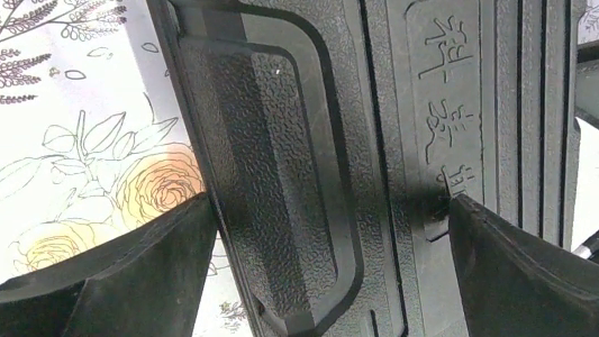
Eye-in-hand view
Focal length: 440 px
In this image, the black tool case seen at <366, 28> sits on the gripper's right.
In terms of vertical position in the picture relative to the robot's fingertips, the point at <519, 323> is further down.
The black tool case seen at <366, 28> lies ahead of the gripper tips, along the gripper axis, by 1.4 centimetres.
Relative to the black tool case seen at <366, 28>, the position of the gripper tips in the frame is lower.
